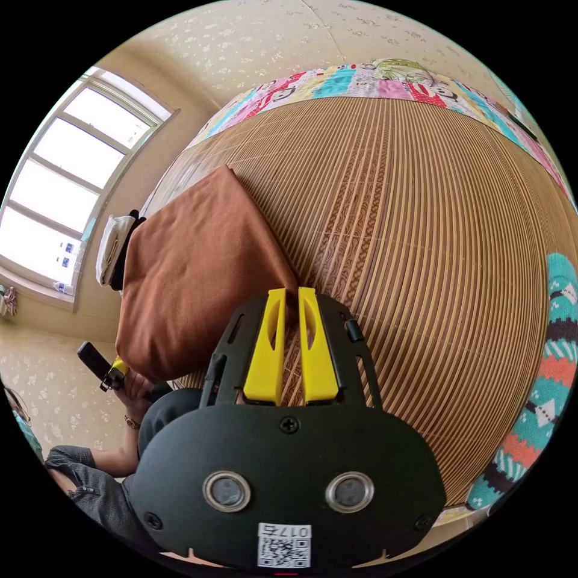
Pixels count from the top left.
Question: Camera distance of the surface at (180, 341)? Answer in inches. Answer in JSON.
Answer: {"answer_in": 7.6}

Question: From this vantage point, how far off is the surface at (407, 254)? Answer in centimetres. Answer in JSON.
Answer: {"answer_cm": 15.1}

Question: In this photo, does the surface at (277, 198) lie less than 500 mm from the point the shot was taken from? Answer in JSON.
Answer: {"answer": true}

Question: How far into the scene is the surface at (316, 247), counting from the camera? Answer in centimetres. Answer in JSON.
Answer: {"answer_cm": 21.0}

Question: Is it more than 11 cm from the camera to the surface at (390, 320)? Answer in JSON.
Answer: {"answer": true}

